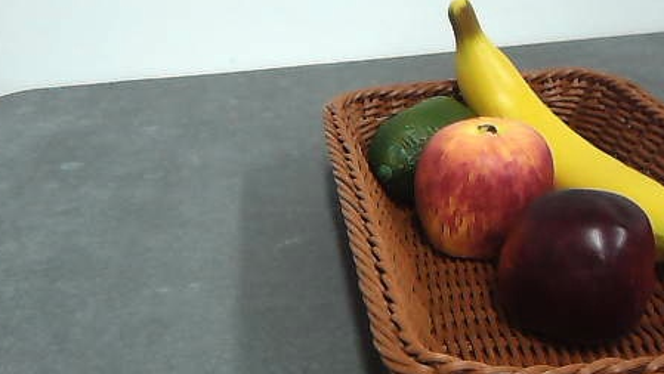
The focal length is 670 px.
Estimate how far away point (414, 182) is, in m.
0.358
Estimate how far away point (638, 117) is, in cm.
39.6
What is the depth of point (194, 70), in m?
0.707
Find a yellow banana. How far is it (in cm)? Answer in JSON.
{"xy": [494, 89], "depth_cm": 40.0}
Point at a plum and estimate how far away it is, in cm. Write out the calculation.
Position in the image: (576, 277)
Edges: (576, 189), (576, 342)
Apparent size = 342 - 189 = 153 px
Actual size ≈ 6.4 cm
Depth = focal length × actual size / apparent size = 670 × 6.4 / 153 = 28.0 cm
